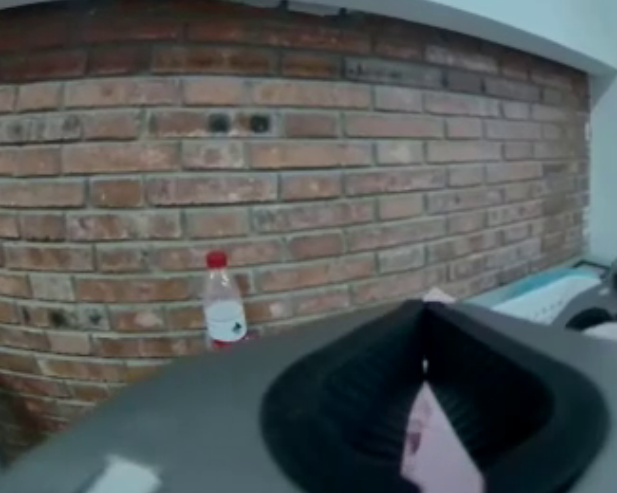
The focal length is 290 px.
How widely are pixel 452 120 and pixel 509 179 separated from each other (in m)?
0.24

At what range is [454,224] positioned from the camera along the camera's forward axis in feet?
2.04

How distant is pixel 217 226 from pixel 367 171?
0.30 meters

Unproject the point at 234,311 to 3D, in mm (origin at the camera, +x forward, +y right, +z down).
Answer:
(517, -124, 110)

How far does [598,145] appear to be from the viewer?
596 millimetres

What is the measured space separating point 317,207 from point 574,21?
83.0cm

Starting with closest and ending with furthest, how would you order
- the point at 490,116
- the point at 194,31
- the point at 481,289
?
1. the point at 194,31
2. the point at 490,116
3. the point at 481,289

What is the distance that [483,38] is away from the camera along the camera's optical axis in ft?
1.61

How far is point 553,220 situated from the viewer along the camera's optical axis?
0.67m

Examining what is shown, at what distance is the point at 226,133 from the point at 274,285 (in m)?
0.30

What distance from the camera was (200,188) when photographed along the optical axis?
0.53 meters

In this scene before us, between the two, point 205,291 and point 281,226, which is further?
point 281,226

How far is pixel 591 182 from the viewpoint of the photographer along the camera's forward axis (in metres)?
0.67

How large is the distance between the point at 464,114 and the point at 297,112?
38.8 cm

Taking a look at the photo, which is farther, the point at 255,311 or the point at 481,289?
the point at 481,289

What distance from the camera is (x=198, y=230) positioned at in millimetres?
552

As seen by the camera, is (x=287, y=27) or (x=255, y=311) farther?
(x=255, y=311)

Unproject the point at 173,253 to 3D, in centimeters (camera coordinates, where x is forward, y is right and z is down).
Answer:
(55.8, -24.7, 1.9)

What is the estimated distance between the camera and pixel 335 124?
0.53 m

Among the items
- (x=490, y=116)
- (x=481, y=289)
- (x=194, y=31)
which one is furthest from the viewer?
(x=481, y=289)

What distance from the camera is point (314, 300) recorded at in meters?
0.62

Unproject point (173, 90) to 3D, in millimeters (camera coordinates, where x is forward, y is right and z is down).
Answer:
(478, -258, -257)

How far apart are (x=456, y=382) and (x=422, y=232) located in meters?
0.57
